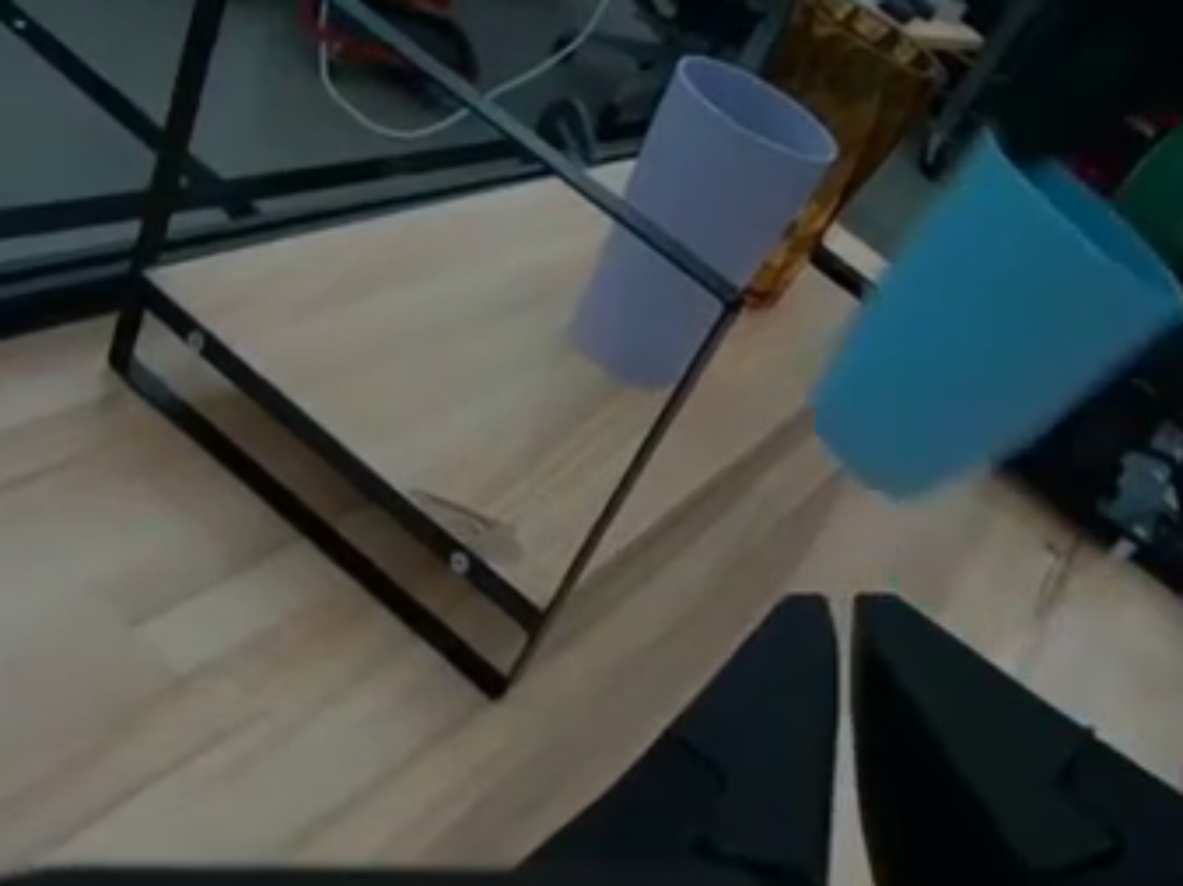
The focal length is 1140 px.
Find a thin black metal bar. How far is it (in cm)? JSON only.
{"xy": [183, 414], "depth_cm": 42.8}
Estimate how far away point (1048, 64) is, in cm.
33.5
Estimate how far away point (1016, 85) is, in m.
0.342
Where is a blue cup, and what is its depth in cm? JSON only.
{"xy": [1023, 302], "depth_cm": 31.2}
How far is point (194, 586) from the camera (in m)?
0.376
